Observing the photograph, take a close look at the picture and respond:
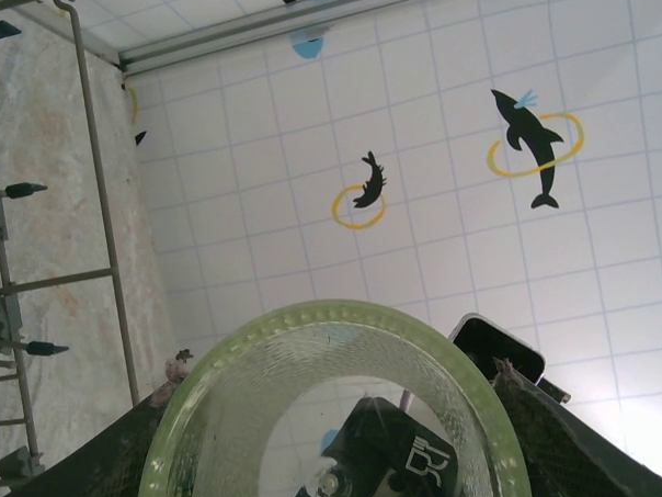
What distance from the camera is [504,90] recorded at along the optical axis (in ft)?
1.995

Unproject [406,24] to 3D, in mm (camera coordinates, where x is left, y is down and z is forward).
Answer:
(-109, -325, 619)

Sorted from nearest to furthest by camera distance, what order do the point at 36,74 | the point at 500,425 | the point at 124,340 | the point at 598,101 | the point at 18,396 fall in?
the point at 500,425 → the point at 124,340 → the point at 18,396 → the point at 36,74 → the point at 598,101

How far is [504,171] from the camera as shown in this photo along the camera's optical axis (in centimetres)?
61.7

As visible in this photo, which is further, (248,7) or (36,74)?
(248,7)

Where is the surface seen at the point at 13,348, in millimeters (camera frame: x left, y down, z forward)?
(204, 64, 277)

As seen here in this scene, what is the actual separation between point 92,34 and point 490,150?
58.0 centimetres

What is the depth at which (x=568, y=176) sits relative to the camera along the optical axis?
606mm

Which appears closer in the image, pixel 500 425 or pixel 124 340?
pixel 500 425

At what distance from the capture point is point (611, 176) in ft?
1.960

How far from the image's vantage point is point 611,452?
60 mm

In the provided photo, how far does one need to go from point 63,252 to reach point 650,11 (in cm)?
79.6

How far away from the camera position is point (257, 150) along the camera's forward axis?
66.5 centimetres

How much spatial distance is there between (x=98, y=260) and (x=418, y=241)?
425 millimetres

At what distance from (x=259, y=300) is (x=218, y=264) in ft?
0.281

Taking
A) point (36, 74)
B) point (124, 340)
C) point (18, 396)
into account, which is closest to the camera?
point (124, 340)

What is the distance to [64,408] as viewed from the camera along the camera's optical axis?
0.410 m

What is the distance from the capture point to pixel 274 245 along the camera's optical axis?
2.204 feet

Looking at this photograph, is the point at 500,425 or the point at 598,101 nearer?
the point at 500,425

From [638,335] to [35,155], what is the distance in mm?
795

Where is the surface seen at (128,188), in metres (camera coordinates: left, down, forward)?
(0.272, -0.081, 0.579)

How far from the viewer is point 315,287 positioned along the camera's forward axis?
0.668 m

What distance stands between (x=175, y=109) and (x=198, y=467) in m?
0.684
